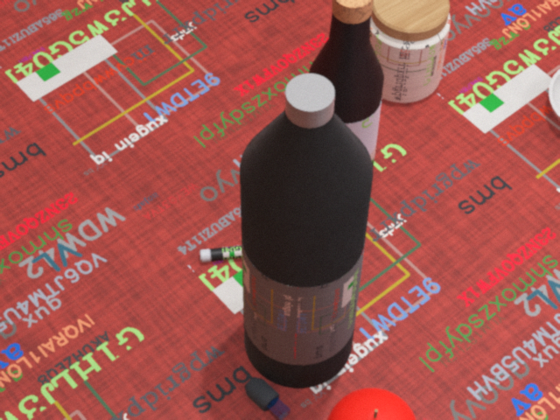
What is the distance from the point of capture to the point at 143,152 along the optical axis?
1112mm

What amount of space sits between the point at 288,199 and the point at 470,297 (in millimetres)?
301

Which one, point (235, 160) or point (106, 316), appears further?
point (235, 160)

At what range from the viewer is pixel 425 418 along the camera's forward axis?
96.8 centimetres

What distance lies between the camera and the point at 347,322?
92.9 cm

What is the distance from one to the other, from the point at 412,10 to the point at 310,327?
328 mm

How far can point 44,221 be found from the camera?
3.506 ft

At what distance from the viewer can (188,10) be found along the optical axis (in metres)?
1.212

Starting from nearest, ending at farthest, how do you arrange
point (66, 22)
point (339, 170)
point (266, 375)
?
point (339, 170) → point (266, 375) → point (66, 22)

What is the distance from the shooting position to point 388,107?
1.145m

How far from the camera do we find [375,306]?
102.4 centimetres

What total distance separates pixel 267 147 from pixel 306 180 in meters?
0.034

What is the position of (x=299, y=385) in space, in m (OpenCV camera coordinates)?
(0.016, 0.138, 0.977)

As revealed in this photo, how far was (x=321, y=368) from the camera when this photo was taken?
96.1cm

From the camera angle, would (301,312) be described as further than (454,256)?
No

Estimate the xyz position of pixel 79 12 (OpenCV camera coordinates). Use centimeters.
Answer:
(-19.6, -19.2, 120.8)

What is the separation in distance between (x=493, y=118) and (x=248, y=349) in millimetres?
333
